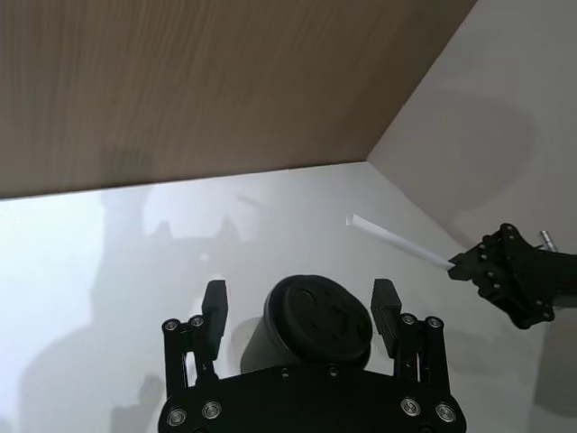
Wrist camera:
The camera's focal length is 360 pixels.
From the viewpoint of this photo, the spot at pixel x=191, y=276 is three hundred sixty-eight millimetres away.
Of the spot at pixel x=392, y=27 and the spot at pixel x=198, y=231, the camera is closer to the spot at pixel x=198, y=231.
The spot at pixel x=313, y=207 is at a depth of five hundred seventy-five millimetres.
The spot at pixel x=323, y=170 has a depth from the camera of six hundred ninety-seven millimetres.
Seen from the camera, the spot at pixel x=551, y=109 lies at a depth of five hundred ninety-two millimetres.
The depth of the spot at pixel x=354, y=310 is two hundred seventy-six millimetres.
